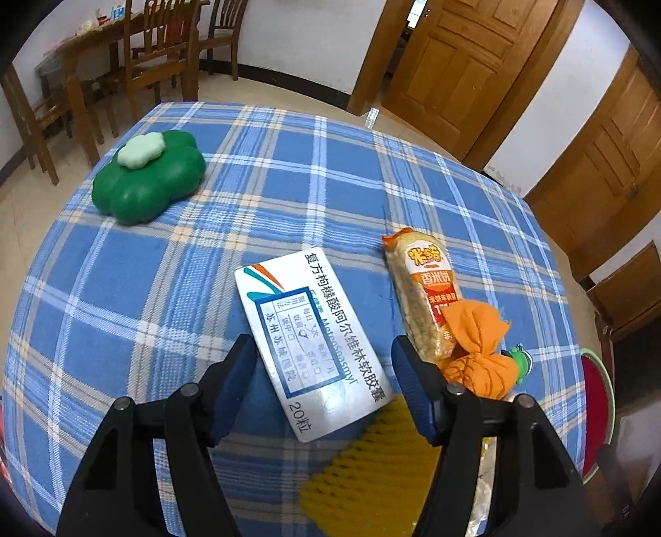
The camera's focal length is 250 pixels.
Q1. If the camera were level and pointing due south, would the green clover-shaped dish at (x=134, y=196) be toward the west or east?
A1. East

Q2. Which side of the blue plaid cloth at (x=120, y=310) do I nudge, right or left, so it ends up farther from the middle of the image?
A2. Right

